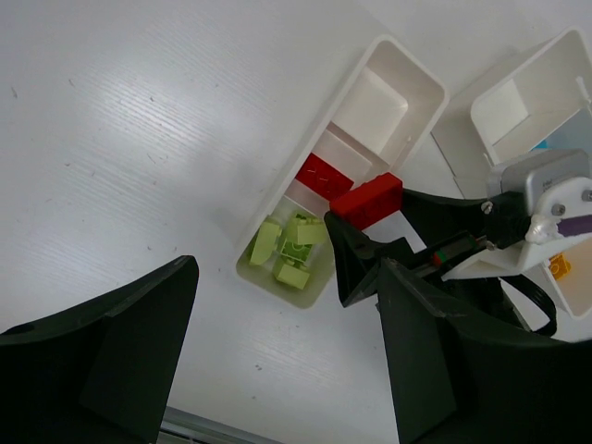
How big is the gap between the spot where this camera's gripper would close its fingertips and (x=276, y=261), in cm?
25.0

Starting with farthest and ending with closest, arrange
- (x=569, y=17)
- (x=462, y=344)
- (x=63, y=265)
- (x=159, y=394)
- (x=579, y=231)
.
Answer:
(x=569, y=17)
(x=63, y=265)
(x=579, y=231)
(x=159, y=394)
(x=462, y=344)

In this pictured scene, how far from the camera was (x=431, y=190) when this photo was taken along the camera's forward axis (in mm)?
441

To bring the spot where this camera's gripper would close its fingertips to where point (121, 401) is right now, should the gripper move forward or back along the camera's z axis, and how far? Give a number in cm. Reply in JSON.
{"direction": "back", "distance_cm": 5.9}

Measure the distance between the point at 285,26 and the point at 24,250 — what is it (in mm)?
341

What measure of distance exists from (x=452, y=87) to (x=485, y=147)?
0.12m

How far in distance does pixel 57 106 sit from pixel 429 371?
1.259ft

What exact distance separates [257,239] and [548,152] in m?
0.26

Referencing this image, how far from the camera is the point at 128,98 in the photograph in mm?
346

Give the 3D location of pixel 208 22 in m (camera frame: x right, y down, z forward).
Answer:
(-0.085, -0.196, 0.349)

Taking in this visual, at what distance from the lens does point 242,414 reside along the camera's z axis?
1.448 ft

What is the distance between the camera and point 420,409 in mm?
90

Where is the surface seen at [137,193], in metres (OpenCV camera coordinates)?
(-0.160, -0.032, 0.365)

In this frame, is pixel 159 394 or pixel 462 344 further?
pixel 159 394

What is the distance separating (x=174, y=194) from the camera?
373 millimetres

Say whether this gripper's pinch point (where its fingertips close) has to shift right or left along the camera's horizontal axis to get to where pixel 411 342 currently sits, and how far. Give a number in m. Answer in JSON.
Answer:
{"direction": "right", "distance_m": 0.037}

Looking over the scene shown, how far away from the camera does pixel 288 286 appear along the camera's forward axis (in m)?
0.39

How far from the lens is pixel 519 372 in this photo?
0.159 ft

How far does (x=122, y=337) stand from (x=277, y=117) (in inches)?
12.78

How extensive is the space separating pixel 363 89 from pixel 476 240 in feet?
0.78

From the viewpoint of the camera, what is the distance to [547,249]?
0.17 m

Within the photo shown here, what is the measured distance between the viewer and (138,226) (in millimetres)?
371

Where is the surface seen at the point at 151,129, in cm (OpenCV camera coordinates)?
(-14.3, -9.5, 35.6)

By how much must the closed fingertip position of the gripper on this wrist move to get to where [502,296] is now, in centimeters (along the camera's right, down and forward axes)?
(13.4, 2.7, 7.3)

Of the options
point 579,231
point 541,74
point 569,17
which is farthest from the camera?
point 569,17

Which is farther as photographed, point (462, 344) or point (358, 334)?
point (358, 334)

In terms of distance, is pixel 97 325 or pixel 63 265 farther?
pixel 63 265
